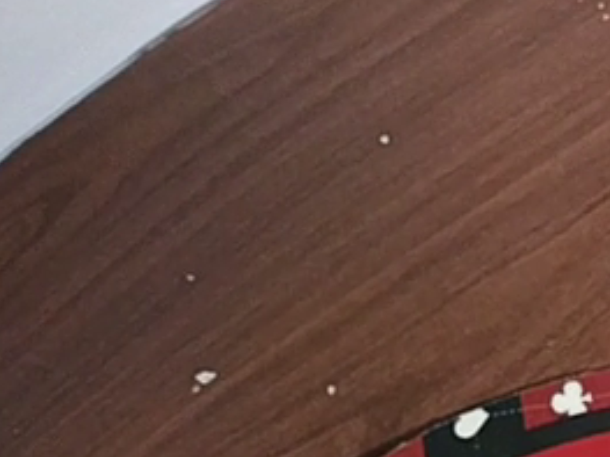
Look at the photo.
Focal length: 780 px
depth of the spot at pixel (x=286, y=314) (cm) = 33.5
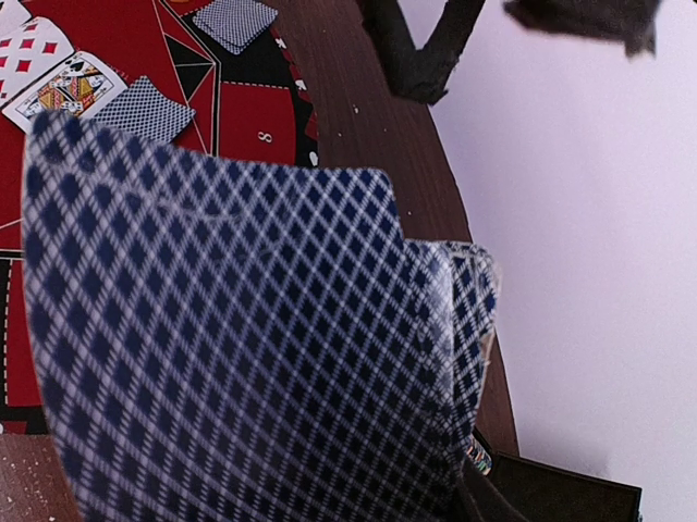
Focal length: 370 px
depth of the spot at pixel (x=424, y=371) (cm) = 6.4
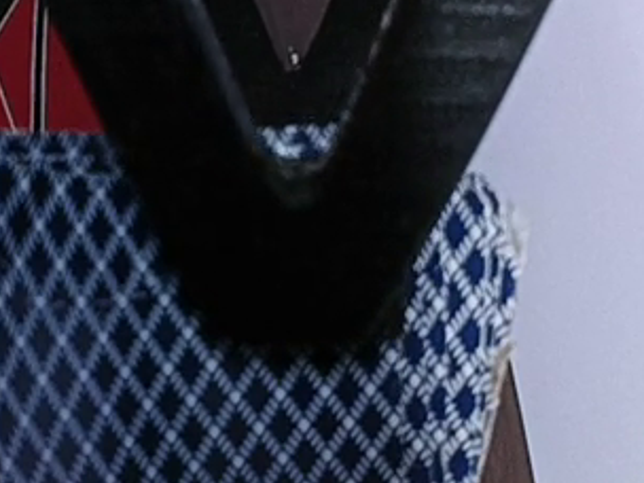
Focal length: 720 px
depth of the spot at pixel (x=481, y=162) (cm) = 56.5
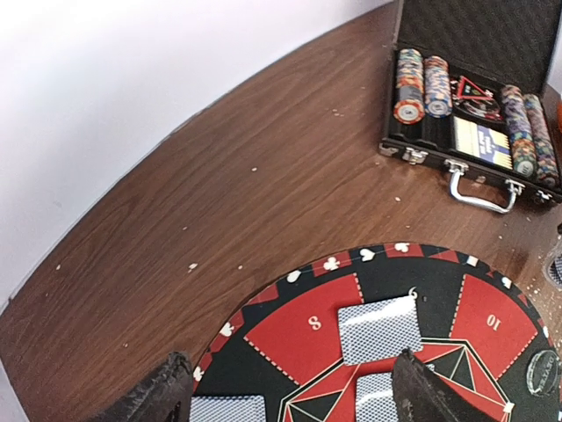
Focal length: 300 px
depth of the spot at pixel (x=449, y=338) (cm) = 27.3
